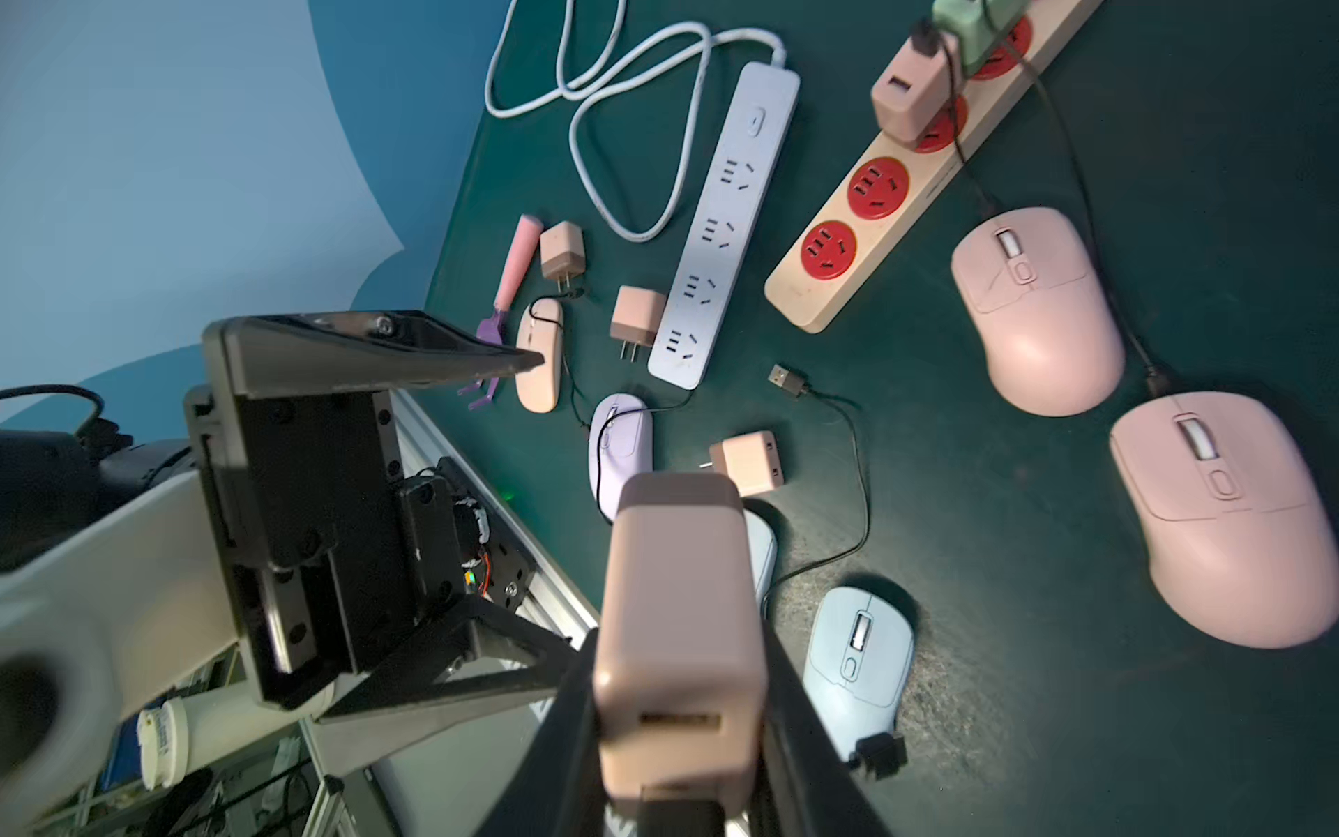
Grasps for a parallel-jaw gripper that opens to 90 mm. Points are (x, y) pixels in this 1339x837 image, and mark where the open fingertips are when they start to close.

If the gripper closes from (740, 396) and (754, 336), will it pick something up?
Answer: No

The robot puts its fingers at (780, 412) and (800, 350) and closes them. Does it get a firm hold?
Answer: Yes

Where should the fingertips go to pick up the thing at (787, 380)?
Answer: [[779, 405], [801, 358]]

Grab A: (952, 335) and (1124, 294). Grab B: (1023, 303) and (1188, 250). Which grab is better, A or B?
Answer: A

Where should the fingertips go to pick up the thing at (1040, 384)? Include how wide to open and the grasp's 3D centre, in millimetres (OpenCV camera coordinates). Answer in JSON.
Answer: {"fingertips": [[957, 343], [1119, 285]], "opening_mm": 78, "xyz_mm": [209, -42, 269]}

